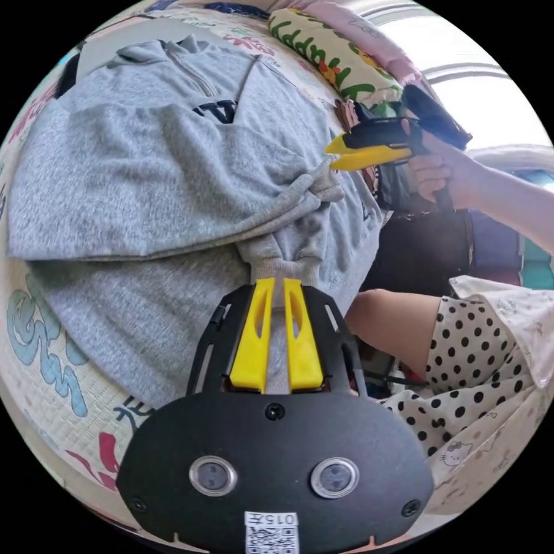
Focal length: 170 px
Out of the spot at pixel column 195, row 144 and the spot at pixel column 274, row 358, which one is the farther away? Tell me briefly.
The spot at pixel column 274, row 358 is the more distant one.
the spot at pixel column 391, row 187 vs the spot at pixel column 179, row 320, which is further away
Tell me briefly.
It's the spot at pixel column 391, row 187.
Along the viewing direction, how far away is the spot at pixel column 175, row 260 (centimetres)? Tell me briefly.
Its depth is about 18.9 centimeters.
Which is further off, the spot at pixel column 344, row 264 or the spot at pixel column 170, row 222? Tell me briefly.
The spot at pixel column 344, row 264, I'd say.
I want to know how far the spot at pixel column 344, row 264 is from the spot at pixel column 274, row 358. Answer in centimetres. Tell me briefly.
Estimated: 24.9 centimeters.
